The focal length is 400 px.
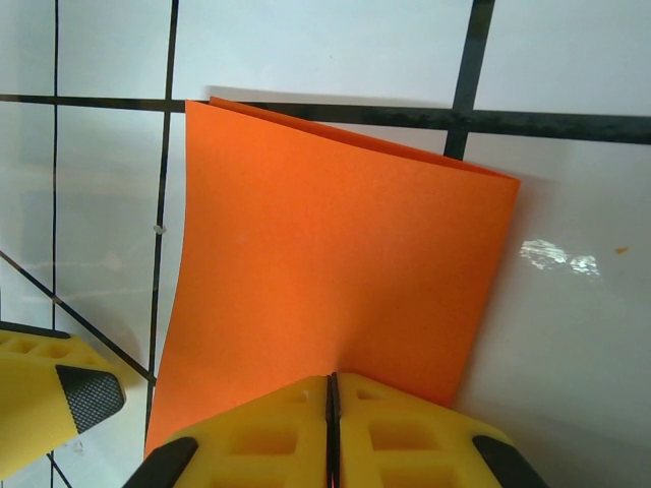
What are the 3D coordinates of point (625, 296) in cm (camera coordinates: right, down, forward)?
(4.5, 0.7, 6.0)

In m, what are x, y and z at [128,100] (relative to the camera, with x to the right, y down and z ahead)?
(-0.073, -0.055, 0.148)

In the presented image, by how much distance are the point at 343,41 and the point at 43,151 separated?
0.624ft

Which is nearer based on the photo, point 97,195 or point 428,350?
point 428,350

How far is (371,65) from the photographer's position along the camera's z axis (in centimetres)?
8.4

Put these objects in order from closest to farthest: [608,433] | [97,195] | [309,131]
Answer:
[608,433] < [309,131] < [97,195]

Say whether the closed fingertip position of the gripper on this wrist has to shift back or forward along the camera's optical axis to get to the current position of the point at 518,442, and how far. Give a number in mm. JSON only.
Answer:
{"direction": "back", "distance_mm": 22}

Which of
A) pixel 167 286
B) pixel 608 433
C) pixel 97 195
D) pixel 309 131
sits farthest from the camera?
pixel 97 195

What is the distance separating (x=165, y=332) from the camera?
0.469ft

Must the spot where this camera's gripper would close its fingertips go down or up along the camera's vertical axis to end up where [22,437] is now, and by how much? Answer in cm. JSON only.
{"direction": "down", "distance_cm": 3.2}

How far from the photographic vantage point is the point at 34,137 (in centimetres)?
21.2

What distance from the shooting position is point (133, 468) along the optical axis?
0.547 feet

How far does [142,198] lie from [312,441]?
11.6 cm

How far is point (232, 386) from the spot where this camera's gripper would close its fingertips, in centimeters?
4.0

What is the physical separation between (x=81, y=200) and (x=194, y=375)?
10.4 cm

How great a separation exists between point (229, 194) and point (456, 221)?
6.4 centimetres

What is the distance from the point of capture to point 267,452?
7.2 cm

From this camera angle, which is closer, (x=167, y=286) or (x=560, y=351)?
(x=560, y=351)

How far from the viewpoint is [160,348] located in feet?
0.480

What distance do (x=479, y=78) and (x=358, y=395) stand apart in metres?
0.063

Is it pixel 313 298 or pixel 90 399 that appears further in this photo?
pixel 90 399

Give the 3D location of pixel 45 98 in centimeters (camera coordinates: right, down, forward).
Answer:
(-14.0, -7.5, 19.9)

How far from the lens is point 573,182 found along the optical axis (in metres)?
0.063

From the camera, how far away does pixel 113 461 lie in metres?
0.179

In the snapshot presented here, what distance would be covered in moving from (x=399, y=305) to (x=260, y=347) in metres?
0.045

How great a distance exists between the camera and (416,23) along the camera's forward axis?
0.254 feet

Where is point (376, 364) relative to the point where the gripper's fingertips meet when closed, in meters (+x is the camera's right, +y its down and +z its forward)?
(0.009, -0.009, -0.006)
